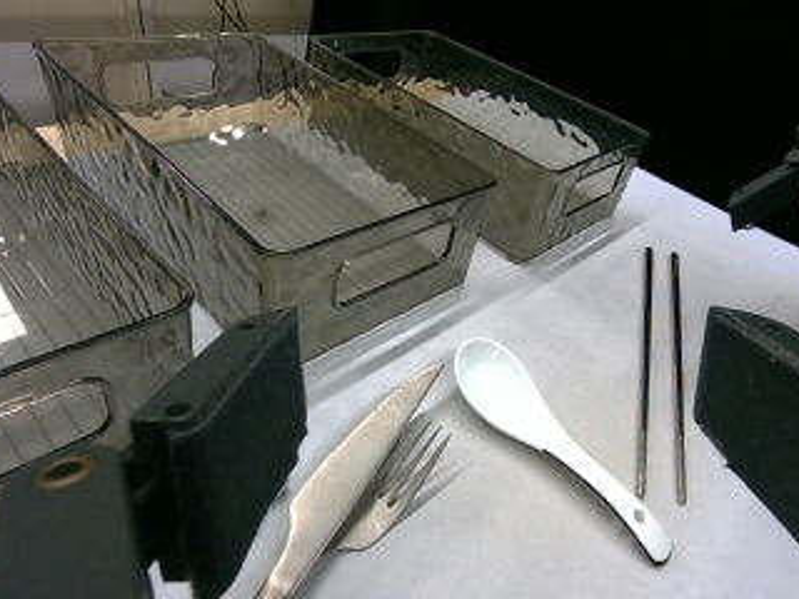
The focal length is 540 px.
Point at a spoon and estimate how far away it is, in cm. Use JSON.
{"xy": [498, 388], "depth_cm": 28.1}
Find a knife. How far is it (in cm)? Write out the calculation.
Pixel: (325, 500)
Edges: (323, 463), (362, 490)
Apparent size = sqrt((362 - 323)^2 + (490 - 463)^2) = 47 px
True size: about 1.9 cm
Depth = focal length * true size / apparent size = 540 * 1.9 / 47 = 21.8 cm
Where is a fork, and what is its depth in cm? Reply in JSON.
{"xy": [395, 485], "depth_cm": 23.8}
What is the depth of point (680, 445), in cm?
29.2
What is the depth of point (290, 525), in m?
0.20
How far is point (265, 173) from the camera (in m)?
0.41
